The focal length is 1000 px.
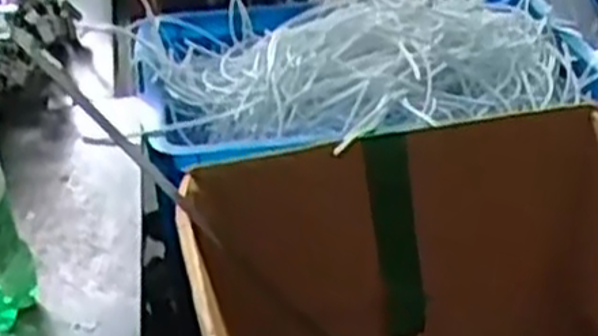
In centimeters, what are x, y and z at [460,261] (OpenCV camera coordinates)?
(20.0, 11.6, 123.8)

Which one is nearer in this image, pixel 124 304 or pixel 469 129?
pixel 124 304

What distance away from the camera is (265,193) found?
3.790 feet

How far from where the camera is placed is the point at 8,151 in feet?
4.395

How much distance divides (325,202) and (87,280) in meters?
0.294

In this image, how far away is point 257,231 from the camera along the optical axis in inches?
46.15

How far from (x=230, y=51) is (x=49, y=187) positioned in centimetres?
54.6

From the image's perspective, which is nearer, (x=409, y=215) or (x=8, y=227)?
(x=8, y=227)

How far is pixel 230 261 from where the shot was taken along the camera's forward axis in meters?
1.187

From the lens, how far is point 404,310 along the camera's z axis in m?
1.280

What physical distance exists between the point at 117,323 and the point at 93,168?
31.6 centimetres

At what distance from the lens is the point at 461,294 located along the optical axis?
124.9 cm

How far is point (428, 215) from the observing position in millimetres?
1217

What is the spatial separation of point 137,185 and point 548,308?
50.8 centimetres

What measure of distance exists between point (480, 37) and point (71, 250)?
822mm

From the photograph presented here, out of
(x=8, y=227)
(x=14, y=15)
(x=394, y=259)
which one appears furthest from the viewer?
(x=14, y=15)

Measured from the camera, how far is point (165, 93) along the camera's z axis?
1437 millimetres

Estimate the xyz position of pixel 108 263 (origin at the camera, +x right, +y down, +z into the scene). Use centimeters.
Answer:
(-20.4, 10.2, 106.8)

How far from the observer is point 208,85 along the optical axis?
1.532 meters

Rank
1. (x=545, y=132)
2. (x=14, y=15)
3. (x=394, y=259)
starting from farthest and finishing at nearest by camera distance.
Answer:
(x=14, y=15) > (x=394, y=259) > (x=545, y=132)

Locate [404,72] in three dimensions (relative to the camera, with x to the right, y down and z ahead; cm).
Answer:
(14.5, -13.1, 137.6)

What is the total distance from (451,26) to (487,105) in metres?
0.143

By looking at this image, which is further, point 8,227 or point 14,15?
point 14,15
